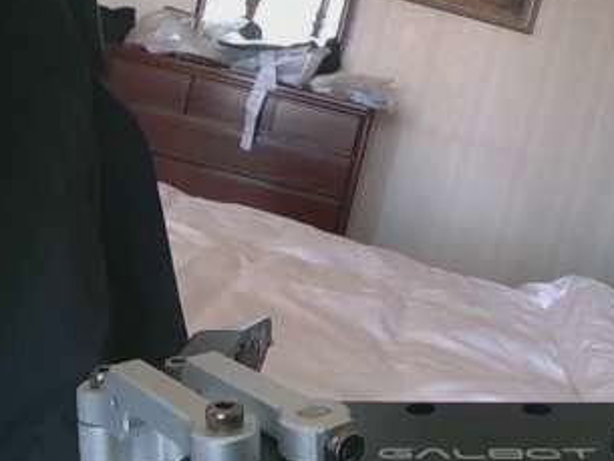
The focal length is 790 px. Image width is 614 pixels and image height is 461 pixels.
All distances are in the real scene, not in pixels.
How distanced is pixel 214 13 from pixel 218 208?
2.10 metres

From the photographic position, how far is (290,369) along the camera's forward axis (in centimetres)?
99.2

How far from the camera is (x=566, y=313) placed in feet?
5.05

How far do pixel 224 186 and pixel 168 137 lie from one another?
1.011 feet

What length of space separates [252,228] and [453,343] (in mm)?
589

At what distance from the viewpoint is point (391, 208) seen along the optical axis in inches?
150.15

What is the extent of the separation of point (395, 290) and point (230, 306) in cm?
43.4

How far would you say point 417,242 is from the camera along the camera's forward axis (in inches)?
150.64

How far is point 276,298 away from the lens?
4.187ft

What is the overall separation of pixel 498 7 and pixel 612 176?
3.230 feet

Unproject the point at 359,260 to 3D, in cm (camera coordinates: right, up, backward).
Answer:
(11.3, -6.2, -167.9)

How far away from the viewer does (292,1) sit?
365.3cm

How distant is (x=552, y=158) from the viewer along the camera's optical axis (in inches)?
144.21

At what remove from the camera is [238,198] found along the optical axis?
3.39 meters

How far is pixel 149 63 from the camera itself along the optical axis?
131.46 inches

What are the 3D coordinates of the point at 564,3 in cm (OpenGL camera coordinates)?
(121.3, 107.5, -352.9)

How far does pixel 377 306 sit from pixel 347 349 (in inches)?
9.17

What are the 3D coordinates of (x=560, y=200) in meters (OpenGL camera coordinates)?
(1.223, 0.142, -3.692)
